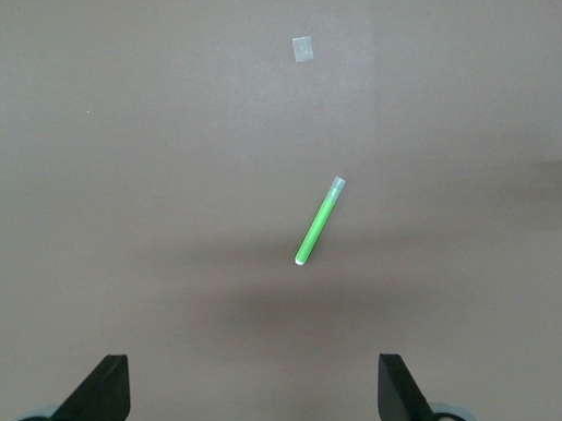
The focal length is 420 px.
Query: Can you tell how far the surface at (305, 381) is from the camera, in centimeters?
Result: Approximately 61.7cm.
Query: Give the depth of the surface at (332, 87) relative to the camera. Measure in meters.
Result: It's 0.550m away.
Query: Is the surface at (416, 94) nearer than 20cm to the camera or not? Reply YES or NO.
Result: NO
